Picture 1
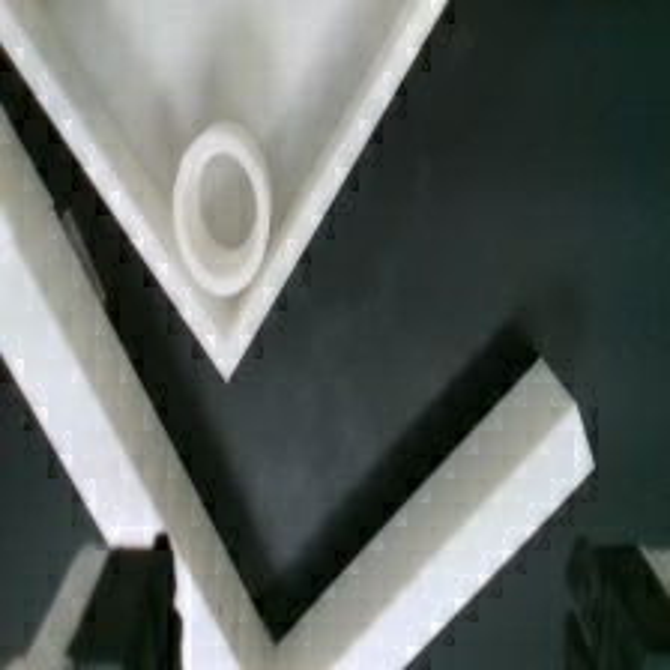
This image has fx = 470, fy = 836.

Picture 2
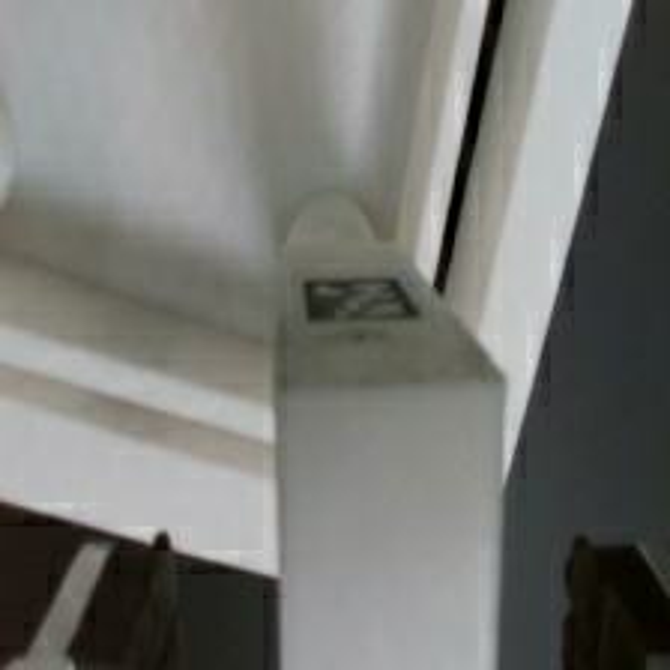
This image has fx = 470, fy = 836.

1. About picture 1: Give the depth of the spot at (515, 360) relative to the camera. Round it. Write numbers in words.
twenty-two centimetres
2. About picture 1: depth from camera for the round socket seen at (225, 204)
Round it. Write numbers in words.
nineteen centimetres
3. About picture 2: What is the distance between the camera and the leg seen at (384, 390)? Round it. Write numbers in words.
six centimetres
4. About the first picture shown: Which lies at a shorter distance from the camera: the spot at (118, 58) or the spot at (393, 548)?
the spot at (118, 58)
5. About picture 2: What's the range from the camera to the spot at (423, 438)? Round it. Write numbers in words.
six centimetres
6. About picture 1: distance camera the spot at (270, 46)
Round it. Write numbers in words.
eighteen centimetres
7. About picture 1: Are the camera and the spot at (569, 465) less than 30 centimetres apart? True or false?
true
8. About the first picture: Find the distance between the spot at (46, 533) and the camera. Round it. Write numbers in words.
twenty-one centimetres
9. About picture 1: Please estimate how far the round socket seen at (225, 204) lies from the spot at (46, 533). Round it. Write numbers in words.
twelve centimetres
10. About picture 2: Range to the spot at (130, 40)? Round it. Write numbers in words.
fourteen centimetres
